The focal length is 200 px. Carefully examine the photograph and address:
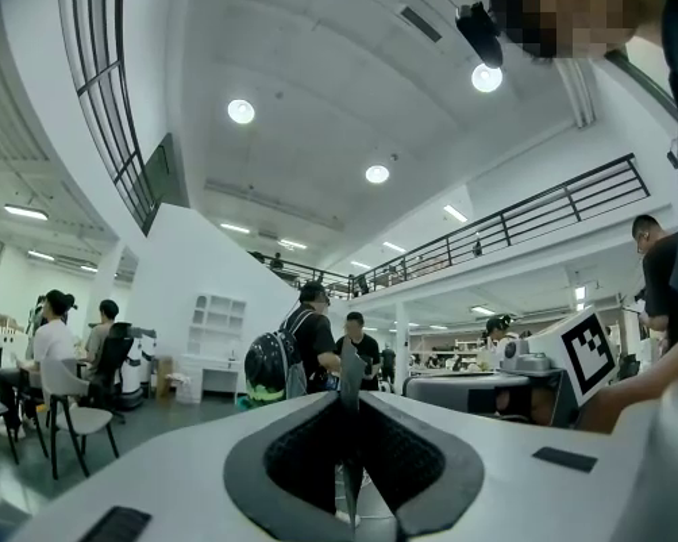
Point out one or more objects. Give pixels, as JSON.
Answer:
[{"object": "tea bag", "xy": [349, 373]}]

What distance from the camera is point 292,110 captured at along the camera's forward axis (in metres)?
4.45

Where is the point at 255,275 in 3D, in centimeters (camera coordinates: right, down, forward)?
(-195.7, 7.4, 464.8)

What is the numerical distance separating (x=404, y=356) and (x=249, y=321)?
399.4 centimetres

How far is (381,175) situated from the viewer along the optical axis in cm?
499.8

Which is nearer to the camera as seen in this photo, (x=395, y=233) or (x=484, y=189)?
(x=484, y=189)

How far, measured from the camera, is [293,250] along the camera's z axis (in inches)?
424.76

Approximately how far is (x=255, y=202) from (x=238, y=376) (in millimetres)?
6413

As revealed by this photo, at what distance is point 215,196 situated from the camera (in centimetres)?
736.8

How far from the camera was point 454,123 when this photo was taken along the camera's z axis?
4252 millimetres

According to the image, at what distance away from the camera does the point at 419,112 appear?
4258mm

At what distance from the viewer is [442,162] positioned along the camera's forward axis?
5.31 m

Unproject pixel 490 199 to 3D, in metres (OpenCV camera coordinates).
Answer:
(3.688, -1.843, 4.231)

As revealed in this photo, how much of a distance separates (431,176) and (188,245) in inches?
269.83

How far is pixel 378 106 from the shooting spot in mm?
4283

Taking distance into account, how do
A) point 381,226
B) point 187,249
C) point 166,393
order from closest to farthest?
point 166,393
point 187,249
point 381,226

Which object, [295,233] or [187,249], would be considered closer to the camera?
[187,249]

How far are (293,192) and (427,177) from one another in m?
4.61
